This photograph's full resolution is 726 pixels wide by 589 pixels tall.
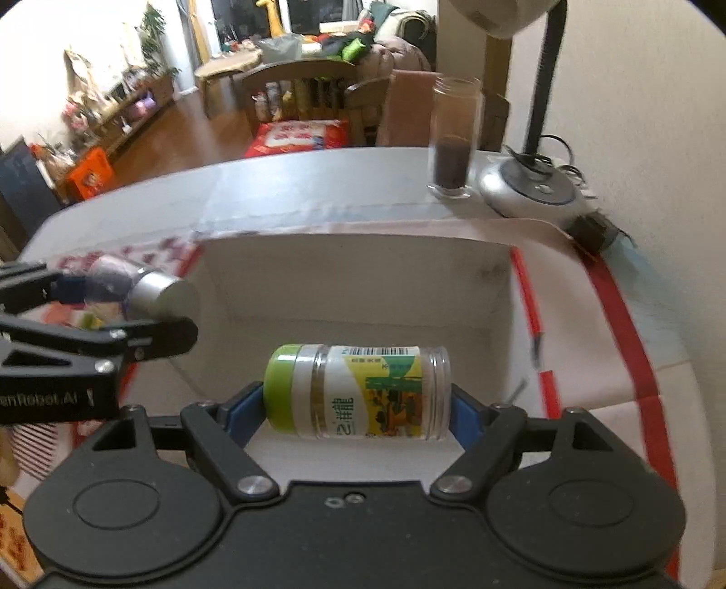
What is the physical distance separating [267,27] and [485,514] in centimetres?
503.5

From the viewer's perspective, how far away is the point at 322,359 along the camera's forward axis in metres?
0.128

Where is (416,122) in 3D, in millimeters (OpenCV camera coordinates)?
(166, -518, 818)

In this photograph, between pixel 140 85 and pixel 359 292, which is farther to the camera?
pixel 140 85

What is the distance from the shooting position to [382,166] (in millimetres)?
520

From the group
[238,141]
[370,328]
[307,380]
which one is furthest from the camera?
[238,141]

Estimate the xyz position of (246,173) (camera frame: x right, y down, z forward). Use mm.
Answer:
(-193, -240, 540)

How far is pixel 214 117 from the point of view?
269.1cm

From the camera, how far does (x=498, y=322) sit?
28.1 centimetres

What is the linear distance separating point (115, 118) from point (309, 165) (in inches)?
134.85

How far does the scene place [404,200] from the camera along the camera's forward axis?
0.461m

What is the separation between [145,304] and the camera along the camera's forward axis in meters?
0.136

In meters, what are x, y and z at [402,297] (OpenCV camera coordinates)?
(0.042, -0.012, 0.307)

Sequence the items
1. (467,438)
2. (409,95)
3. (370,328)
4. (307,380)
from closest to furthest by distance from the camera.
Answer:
(467,438)
(307,380)
(370,328)
(409,95)

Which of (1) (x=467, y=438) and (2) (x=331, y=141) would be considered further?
(2) (x=331, y=141)

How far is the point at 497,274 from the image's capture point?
27.1 cm

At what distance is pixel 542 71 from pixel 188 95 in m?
4.662

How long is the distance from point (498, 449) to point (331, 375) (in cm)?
6.9

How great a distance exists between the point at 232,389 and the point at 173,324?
17.4cm

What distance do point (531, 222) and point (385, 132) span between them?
0.610m

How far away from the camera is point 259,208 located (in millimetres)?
475

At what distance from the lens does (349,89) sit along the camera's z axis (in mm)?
762

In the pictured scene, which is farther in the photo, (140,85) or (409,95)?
(140,85)
